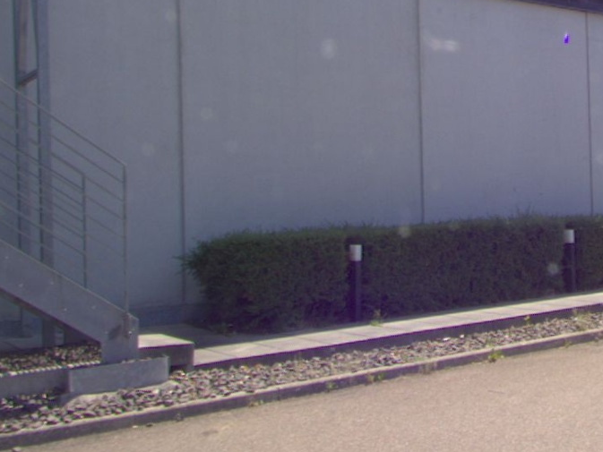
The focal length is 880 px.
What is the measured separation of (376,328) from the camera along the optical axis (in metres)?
8.16

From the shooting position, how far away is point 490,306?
929cm

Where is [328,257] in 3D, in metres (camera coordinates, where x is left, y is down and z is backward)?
(-0.27, 0.29, -8.60)

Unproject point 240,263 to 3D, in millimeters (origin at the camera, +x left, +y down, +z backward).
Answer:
(499, 322, -8299)

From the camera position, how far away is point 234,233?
31.3 ft

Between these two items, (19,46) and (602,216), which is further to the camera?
(602,216)

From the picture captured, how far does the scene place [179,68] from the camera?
30.3ft

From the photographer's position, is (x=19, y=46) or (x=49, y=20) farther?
(x=19, y=46)

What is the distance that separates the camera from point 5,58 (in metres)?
8.58

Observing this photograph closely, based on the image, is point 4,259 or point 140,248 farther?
point 140,248

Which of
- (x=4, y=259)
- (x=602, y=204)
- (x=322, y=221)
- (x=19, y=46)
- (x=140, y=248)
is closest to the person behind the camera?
(x=4, y=259)

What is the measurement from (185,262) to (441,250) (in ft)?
8.36

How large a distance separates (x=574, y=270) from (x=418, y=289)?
219 cm

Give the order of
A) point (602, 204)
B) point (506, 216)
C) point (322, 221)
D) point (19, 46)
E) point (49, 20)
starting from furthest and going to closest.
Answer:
point (602, 204) → point (506, 216) → point (322, 221) → point (19, 46) → point (49, 20)

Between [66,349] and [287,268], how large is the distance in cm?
205

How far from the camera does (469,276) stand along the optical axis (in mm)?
9364

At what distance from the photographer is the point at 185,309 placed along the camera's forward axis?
927 cm

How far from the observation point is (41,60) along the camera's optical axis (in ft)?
28.5

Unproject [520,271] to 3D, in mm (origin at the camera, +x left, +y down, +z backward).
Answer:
(-2444, 516, -9749)

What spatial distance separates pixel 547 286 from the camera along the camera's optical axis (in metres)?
9.93

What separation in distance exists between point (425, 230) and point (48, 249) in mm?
3474

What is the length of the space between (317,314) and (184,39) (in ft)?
9.72

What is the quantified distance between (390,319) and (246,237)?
5.30 ft
